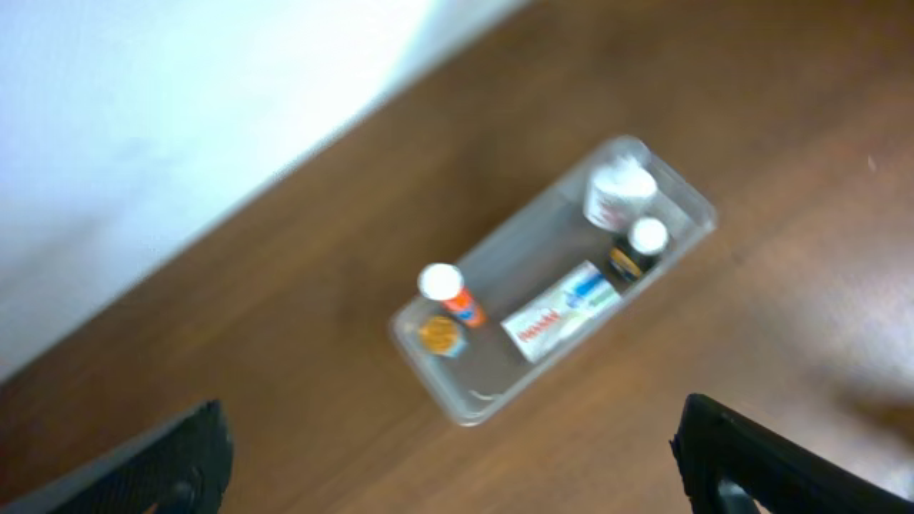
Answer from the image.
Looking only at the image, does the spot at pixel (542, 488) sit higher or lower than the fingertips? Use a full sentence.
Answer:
The spot at pixel (542, 488) is lower in the image.
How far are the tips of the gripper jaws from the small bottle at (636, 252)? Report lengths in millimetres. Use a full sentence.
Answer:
The distance from the fingertips to the small bottle at (636, 252) is 395 millimetres.
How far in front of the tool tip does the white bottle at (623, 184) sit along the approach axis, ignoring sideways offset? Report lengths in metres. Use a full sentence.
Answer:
Projected onto the approach axis, the distance from the fingertips to the white bottle at (623, 184) comes to 0.376 metres.
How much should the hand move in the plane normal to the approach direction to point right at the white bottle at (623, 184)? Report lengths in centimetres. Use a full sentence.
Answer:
Move the gripper 16.4 centimetres to the right and 6.6 centimetres down.
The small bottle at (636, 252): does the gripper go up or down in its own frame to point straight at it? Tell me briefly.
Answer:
Move the gripper down.
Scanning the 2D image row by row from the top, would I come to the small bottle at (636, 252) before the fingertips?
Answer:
Yes.
